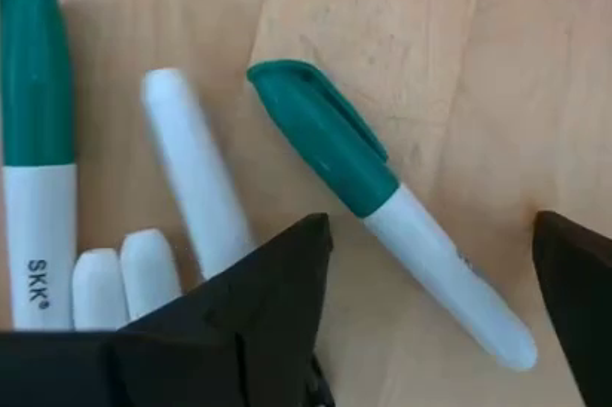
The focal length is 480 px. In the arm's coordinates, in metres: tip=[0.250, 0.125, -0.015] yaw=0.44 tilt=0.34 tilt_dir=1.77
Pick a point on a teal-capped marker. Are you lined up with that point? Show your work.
Teal-capped marker: at (385, 210)
Going straight down, the gripper lands at: (426, 231)
Gap right in the image ≈ -0.010 m
Gap up in the image ≈ 0.007 m
Image right, in the arm's axes = (cos(yaw), sin(yaw)) = (cos(0.44), sin(0.44)) = (0.905, 0.426)
Image up, in the arm's axes = (-sin(yaw), cos(yaw)) = (-0.426, 0.905)
Move = gap right × image right + gap up × image up = -0.010 × (0.905, 0.426) + 0.007 × (-0.426, 0.905) = (-0.012, 0.002) m
Target = tip + move = (0.250, 0.125) + (-0.012, 0.002) = (0.238, 0.127) m
Length of the move = √((-0.012)² + 0.002²) = 0.012 m
Lined up (within 0.02 m)? 0.012 < 0.02, so yes
